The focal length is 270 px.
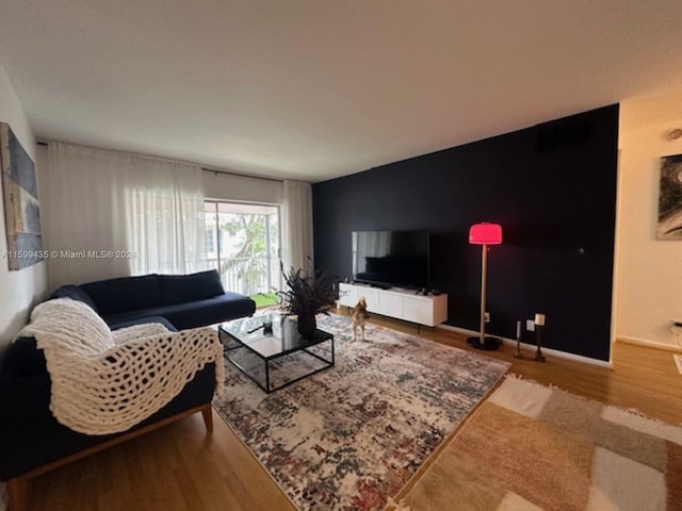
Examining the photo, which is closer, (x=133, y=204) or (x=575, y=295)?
(x=575, y=295)

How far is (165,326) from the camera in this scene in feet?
8.99

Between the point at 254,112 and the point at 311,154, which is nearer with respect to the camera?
the point at 254,112

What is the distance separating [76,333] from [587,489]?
2895 millimetres

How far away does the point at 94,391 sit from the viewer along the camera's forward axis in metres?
1.40

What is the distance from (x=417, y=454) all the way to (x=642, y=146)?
4.06 metres

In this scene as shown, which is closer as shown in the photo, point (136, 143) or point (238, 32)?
point (238, 32)

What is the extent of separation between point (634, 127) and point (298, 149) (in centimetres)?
384

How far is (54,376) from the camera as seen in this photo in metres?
1.30

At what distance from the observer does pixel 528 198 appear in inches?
118

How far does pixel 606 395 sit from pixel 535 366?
1.75 feet

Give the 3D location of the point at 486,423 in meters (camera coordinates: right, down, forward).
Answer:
(1.00, 1.16, 1.86)

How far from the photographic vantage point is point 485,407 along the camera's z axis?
2.03m

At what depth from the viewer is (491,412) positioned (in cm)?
197

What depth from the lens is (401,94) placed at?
86.7 inches

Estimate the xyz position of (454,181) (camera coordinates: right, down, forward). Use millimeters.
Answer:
(1509, -985, 3582)

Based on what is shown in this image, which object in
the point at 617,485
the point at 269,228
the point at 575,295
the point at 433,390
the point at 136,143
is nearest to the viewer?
the point at 617,485

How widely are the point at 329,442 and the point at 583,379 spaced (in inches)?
91.5

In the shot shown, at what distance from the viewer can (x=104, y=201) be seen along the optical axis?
3516mm

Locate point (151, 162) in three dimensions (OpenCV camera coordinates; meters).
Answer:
(-2.68, -1.32, 3.81)

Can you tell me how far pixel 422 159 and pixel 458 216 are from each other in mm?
1016

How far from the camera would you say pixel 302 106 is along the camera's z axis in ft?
7.82

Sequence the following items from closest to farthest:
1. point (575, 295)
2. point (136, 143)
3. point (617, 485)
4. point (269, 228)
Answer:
point (617, 485) → point (575, 295) → point (136, 143) → point (269, 228)
